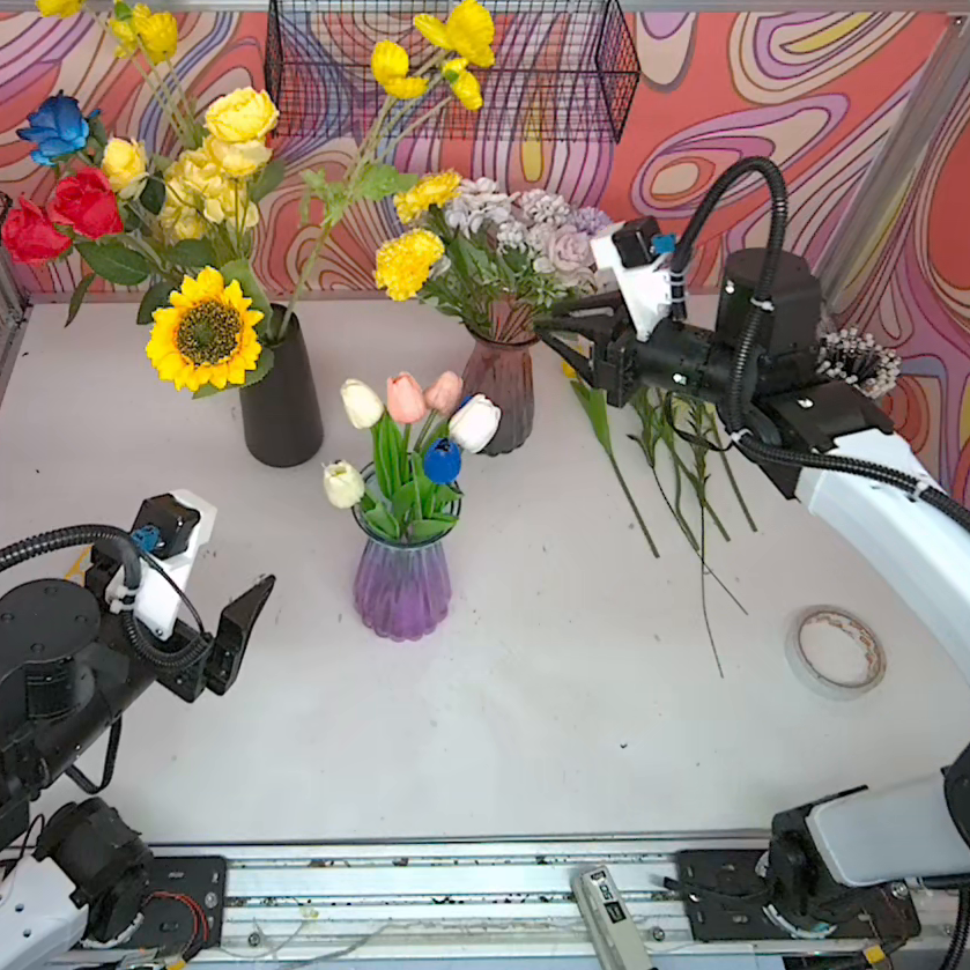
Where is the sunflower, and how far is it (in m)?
(202, 340), 0.667 m
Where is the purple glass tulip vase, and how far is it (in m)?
(400, 595), 0.965 m
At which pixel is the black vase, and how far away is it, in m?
(276, 430), 1.032 m
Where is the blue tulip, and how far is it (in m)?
(445, 458), 0.672 m
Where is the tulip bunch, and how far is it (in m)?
(419, 435), 0.774 m
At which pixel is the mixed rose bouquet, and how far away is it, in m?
(111, 216), 0.694 m
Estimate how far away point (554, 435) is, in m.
1.06
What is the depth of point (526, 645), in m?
0.90
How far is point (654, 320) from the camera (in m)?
0.69
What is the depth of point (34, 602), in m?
0.47
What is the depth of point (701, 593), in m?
0.94
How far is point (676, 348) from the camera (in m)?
0.67
